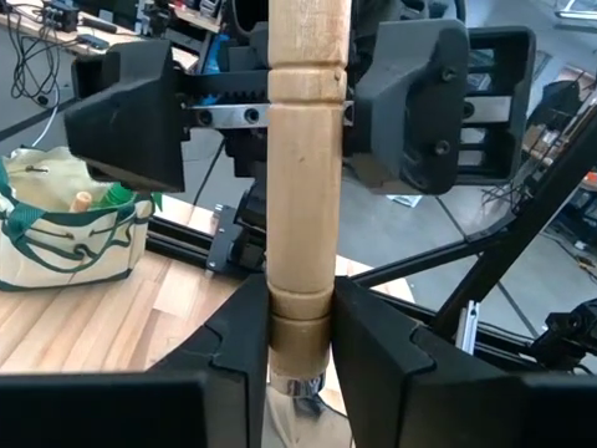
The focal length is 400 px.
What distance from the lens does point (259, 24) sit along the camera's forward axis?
7.04 inches

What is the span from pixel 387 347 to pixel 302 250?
0.033 metres

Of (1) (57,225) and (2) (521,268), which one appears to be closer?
(1) (57,225)

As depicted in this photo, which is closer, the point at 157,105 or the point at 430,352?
the point at 430,352

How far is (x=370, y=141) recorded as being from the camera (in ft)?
0.306

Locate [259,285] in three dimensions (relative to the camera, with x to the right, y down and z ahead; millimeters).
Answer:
(-10, 15, 97)

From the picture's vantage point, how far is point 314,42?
0.083 metres

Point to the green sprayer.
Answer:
(117, 196)

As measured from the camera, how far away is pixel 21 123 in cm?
240.5

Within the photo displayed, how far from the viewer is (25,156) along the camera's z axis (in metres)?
0.461

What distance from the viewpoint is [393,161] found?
0.364 ft

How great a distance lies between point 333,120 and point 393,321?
0.043 metres

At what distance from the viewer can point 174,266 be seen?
61.3 centimetres

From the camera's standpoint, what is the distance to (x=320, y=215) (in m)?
0.092

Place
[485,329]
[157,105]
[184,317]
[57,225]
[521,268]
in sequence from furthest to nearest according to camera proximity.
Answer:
[521,268]
[485,329]
[184,317]
[57,225]
[157,105]

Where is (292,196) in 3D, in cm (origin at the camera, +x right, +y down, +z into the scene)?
(-0.1, -0.6, 9.1)

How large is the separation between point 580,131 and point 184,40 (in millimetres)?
3379

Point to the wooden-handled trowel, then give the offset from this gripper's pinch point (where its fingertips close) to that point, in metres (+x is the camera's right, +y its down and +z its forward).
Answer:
(306, 187), offset (0.001, -0.028, -0.020)
